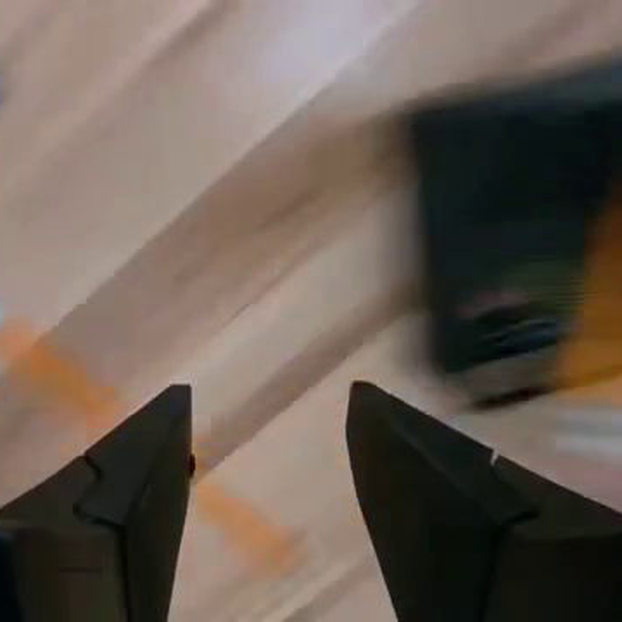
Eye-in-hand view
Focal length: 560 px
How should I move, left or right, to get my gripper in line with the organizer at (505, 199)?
Right

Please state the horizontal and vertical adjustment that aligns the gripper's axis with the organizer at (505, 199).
9.0 cm to the right and 2.6 cm up

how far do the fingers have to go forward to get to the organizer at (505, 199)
~10.8 cm

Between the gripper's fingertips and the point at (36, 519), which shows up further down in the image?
The point at (36, 519)

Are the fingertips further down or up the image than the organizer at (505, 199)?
Down

